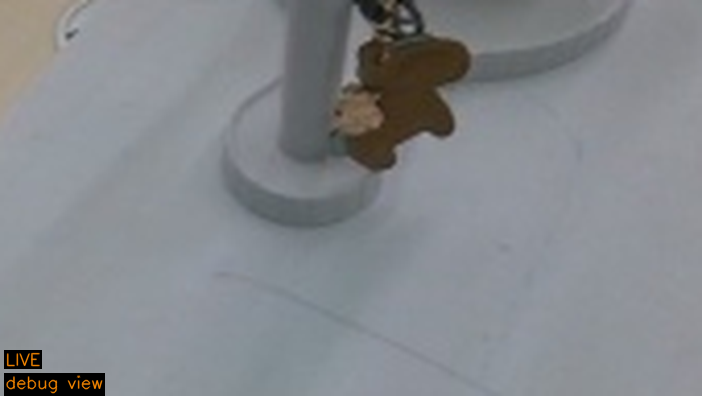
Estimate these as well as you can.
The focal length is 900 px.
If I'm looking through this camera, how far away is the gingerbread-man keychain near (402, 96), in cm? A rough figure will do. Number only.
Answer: 29
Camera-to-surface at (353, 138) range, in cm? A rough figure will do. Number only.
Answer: 30
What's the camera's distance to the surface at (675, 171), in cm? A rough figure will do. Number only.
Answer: 35
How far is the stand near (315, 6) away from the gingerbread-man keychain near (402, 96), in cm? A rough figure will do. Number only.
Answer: 4
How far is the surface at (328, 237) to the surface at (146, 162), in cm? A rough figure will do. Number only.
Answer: 7
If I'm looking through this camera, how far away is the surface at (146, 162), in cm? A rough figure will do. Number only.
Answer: 33
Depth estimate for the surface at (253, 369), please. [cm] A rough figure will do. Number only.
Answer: 28
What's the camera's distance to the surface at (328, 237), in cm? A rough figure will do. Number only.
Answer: 32
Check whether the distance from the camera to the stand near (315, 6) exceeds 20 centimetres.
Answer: yes
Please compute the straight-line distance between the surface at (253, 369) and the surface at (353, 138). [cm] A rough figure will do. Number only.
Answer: 8
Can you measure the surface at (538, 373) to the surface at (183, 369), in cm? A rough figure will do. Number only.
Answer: 11
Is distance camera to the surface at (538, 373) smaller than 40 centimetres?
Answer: yes
